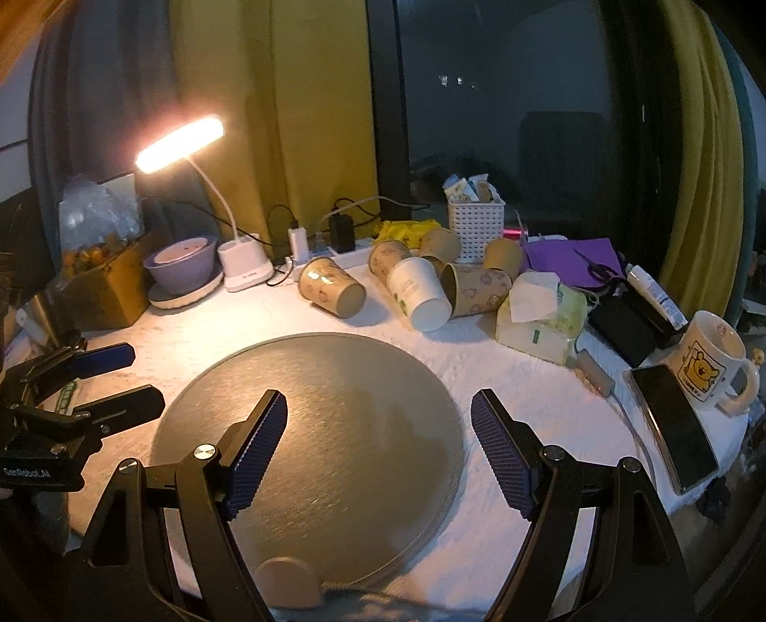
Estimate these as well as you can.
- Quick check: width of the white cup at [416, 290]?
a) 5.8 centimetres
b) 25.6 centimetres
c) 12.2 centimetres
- a)
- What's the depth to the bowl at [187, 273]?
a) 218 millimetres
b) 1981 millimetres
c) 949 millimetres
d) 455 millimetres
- d)
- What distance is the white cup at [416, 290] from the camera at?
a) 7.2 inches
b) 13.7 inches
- b)
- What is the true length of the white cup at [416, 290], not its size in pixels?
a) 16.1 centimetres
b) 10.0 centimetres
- b)
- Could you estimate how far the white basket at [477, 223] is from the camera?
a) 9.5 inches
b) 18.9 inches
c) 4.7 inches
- b)
